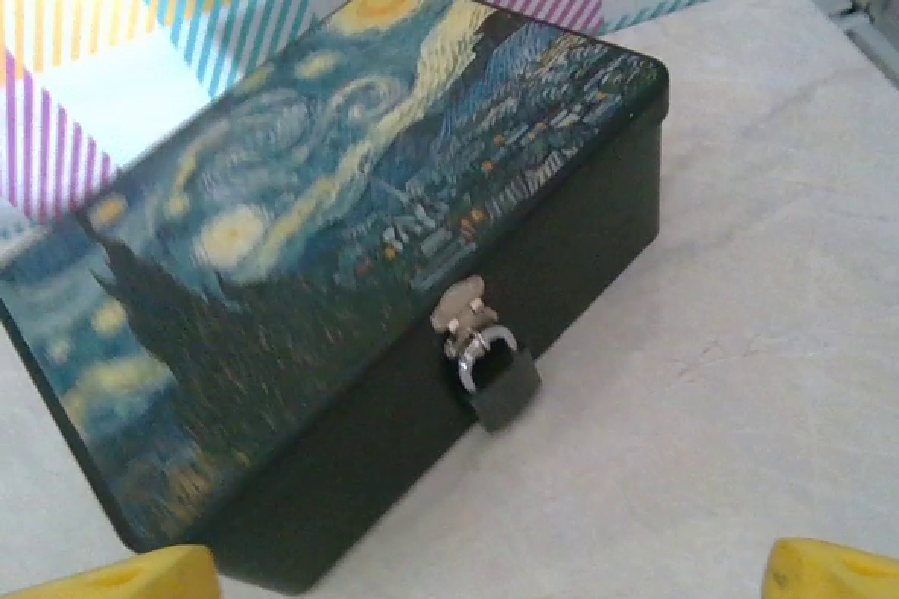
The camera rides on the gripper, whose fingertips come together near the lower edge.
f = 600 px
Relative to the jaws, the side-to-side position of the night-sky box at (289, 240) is 72 millimeters left.
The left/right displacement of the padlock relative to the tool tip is 6 millimeters right.
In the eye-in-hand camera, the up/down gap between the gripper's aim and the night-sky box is 11 millimeters up.
